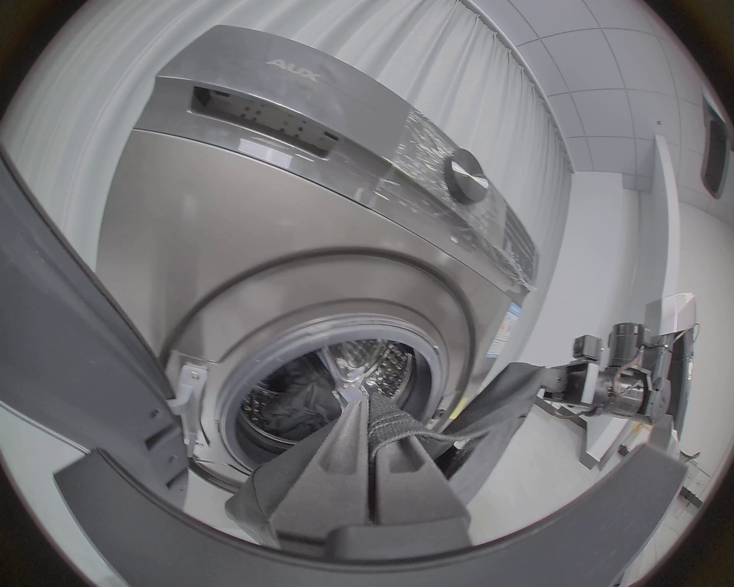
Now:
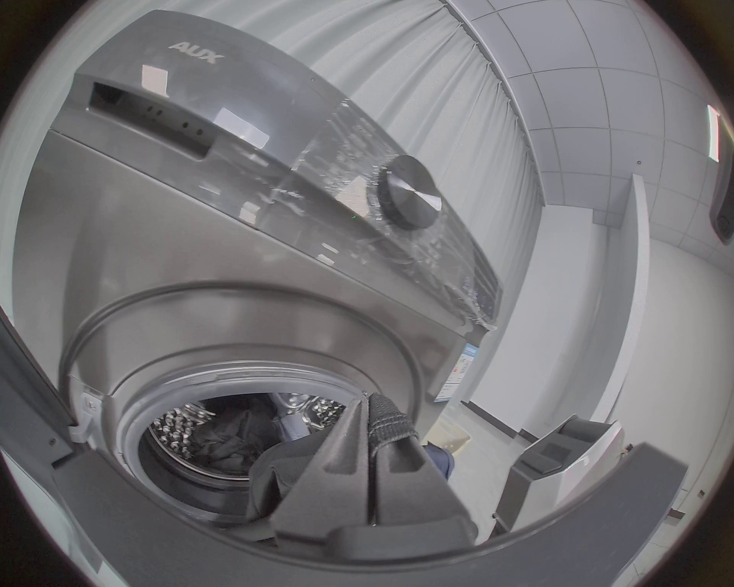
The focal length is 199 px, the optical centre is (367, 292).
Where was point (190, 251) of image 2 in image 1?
[321, 226]
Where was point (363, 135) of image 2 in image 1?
[429, 136]
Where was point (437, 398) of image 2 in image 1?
[488, 353]
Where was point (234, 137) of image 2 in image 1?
[353, 142]
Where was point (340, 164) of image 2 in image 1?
[419, 159]
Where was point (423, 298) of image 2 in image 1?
[478, 259]
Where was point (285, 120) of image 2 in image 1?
[379, 128]
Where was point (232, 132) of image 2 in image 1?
[348, 137]
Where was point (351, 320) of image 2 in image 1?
[427, 278]
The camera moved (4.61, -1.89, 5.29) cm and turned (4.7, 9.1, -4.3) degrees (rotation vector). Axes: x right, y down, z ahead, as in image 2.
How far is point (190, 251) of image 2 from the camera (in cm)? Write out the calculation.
Same point in image 1: (321, 226)
Lens distortion: too large to triangulate
Depth ~ 8.9 cm
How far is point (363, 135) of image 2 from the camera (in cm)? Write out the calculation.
Same point in image 1: (429, 136)
Lens distortion: too large to triangulate
Depth ~ 12.4 cm
